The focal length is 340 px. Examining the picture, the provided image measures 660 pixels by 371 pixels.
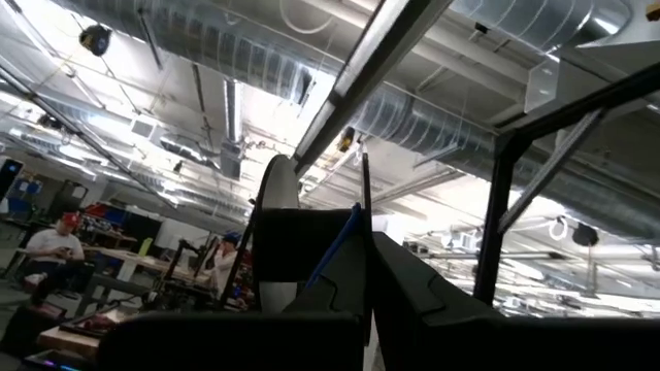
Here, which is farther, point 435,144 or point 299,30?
point 435,144

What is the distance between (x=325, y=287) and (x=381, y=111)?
8.601 ft

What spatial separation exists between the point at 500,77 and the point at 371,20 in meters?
1.395

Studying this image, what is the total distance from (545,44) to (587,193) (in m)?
2.153

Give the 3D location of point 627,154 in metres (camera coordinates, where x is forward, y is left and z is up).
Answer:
(2.564, -2.293, 0.265)

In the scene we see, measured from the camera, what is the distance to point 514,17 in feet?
4.445

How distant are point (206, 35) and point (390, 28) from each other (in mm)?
1542

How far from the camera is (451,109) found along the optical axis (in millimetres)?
2838

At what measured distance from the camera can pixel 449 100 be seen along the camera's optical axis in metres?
2.776

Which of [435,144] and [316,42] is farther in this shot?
[435,144]

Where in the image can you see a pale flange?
[270,206]

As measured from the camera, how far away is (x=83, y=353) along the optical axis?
1.584 meters

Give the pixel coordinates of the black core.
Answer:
[299,242]

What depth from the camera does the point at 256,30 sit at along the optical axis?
231.2cm

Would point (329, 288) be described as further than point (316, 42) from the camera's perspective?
No

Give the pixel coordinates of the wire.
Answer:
[335, 247]

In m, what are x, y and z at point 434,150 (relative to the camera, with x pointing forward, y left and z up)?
(2.806, -0.862, 0.313)

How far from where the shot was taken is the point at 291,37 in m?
2.380

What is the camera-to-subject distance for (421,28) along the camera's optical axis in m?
1.202

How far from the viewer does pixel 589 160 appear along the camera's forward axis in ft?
7.962
